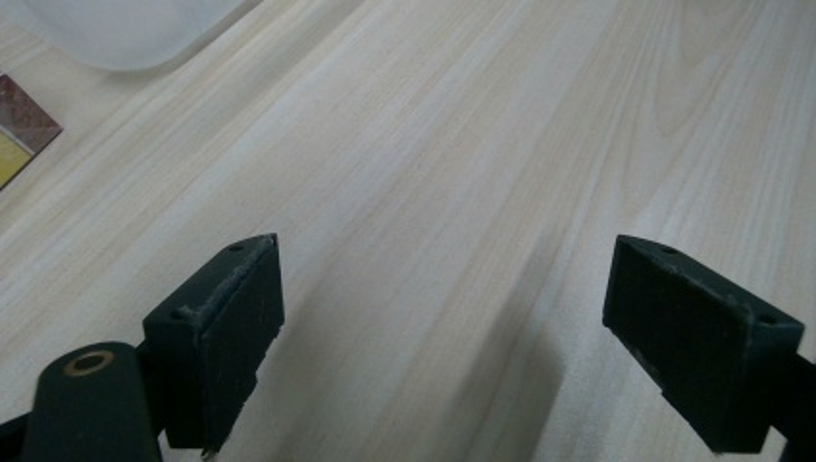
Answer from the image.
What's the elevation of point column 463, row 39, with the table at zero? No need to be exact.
0 inches
